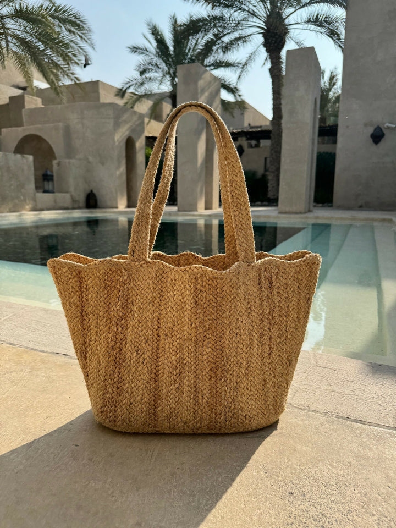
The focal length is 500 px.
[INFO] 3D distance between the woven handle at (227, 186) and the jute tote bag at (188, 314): 226 millimeters
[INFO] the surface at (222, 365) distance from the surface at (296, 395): 145 millimeters
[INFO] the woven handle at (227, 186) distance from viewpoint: 852 millimeters
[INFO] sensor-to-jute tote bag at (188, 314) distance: 819 millimeters
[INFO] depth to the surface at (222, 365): 822 millimeters
